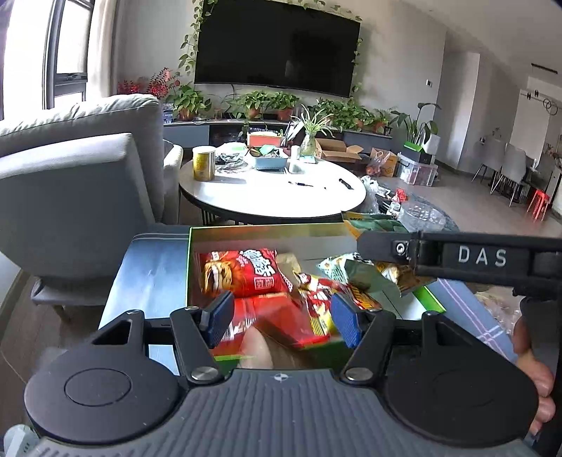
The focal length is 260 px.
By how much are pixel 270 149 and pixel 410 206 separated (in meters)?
0.837

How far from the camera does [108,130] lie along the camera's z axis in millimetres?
400

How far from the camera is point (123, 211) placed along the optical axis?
0.459 metres

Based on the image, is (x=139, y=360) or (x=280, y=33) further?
(x=280, y=33)

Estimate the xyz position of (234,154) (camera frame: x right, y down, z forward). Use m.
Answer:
(-0.201, -0.345, 1.084)

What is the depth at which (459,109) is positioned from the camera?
10.268 feet

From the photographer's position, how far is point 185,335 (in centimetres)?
8.0

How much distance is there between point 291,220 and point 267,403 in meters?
0.689

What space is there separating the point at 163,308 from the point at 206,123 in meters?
2.105

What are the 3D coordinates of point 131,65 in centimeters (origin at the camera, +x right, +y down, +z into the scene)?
(-132.0, -149.9, 169.6)

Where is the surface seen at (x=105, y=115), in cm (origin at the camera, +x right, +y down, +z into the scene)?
(-33.8, -23.1, 38.8)

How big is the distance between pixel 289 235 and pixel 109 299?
10.67 inches

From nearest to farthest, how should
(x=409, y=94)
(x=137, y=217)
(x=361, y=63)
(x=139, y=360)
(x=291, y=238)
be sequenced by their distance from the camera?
(x=139, y=360), (x=291, y=238), (x=137, y=217), (x=361, y=63), (x=409, y=94)

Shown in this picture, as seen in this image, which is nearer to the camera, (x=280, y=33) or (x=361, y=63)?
(x=280, y=33)

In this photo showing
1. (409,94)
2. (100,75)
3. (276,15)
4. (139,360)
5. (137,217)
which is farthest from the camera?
(409,94)

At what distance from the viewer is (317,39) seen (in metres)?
2.024

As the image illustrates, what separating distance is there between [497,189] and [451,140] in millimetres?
1177

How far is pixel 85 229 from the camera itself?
464mm

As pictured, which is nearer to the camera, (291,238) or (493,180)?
(291,238)

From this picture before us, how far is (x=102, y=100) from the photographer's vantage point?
400mm

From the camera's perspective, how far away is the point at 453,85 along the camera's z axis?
9.568 ft

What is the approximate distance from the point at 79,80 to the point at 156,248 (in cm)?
196.4

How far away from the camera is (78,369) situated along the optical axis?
1.92 inches
